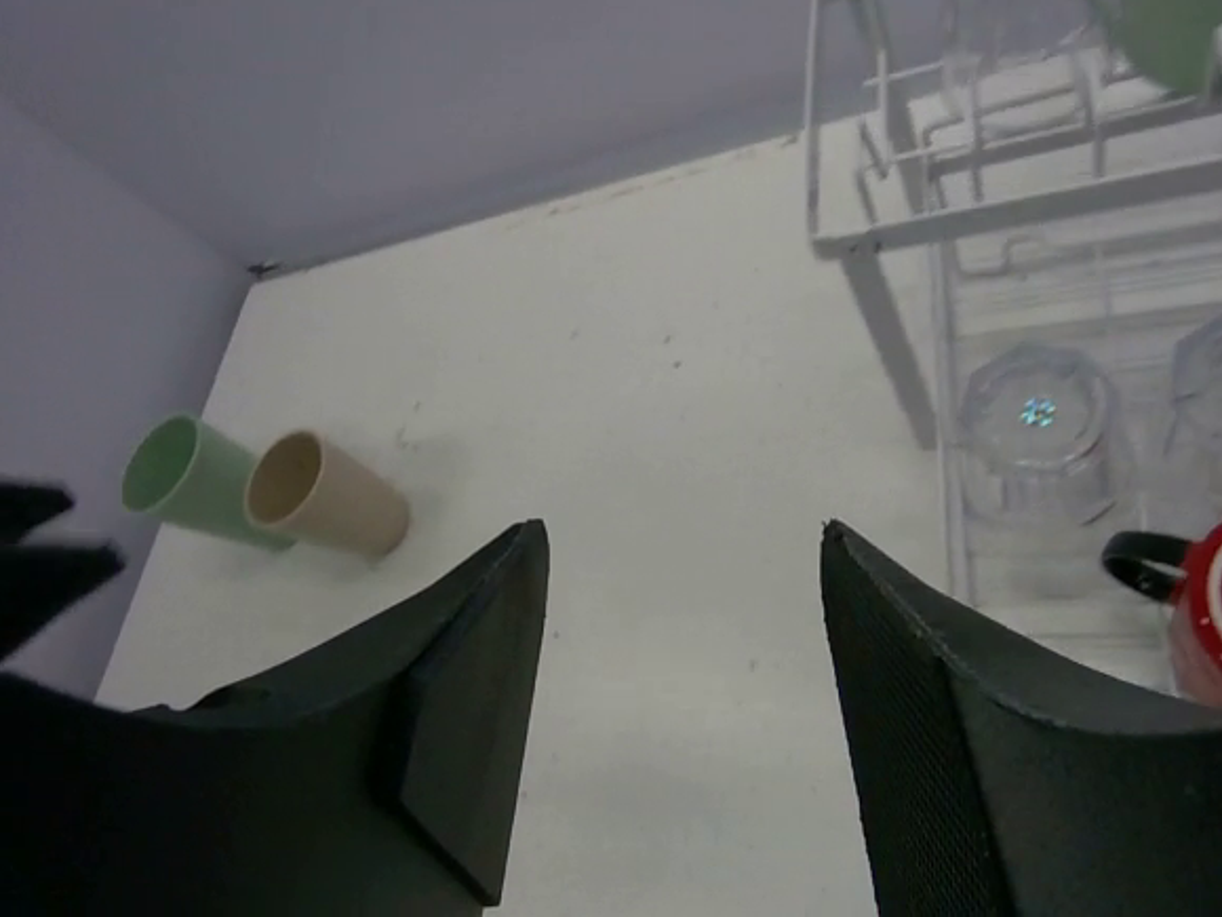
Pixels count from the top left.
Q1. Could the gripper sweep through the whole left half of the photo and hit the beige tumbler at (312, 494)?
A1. Yes.

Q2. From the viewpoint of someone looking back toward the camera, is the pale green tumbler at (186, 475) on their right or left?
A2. Right.

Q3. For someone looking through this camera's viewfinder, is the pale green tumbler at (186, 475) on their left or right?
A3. Left.

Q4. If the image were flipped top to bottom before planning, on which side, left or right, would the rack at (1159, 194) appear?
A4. Right.

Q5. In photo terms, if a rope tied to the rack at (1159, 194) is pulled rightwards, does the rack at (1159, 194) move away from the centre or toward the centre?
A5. Away from the centre.

